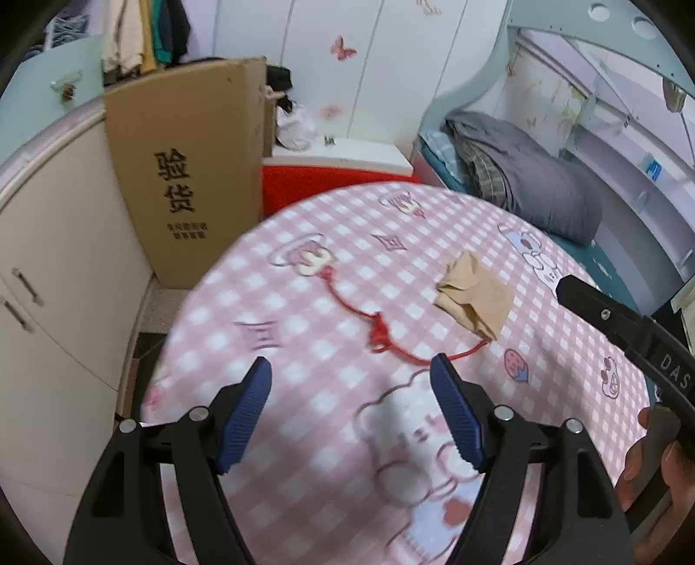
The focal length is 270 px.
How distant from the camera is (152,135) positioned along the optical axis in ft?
1.554

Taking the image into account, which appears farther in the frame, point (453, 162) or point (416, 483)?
point (453, 162)

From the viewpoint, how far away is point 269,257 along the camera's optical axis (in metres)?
0.204

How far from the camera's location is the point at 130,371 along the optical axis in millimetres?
687

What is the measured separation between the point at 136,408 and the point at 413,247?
0.984 metres

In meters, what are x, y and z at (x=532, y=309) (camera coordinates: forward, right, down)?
(0.224, 0.185, 0.019)

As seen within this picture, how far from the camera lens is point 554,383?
17.2cm

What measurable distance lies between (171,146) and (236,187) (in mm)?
239

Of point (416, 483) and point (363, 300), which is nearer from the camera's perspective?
point (416, 483)

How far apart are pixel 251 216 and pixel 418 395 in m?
0.781

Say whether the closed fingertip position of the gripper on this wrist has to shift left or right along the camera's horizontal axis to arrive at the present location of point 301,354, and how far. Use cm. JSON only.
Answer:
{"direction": "left", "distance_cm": 2.9}

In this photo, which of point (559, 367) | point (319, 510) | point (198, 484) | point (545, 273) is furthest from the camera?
point (545, 273)

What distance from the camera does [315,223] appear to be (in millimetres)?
240

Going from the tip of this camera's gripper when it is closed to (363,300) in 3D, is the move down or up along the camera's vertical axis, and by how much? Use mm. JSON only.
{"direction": "up", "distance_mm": 27}

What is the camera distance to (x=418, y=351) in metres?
0.175

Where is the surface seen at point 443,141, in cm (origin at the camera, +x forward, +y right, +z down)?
(114.5, 47.5, -75.2)

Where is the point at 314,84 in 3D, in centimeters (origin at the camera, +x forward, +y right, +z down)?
(99.6, -16.7, -98.7)

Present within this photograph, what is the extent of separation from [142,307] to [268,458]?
1.038m

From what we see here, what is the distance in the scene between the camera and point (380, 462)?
0.408 feet

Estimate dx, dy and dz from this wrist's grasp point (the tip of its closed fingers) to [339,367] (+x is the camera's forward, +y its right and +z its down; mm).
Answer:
(27, -6, 12)

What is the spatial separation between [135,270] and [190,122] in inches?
23.04

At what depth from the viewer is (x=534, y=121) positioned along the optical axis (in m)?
1.135

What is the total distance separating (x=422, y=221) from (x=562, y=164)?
125.5cm

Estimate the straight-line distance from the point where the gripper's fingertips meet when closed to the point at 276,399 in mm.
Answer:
50

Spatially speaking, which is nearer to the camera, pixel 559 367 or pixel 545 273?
pixel 559 367

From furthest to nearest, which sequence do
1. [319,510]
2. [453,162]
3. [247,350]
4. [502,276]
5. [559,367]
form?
[453,162] → [502,276] → [559,367] → [247,350] → [319,510]

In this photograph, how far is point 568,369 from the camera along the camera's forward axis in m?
0.183
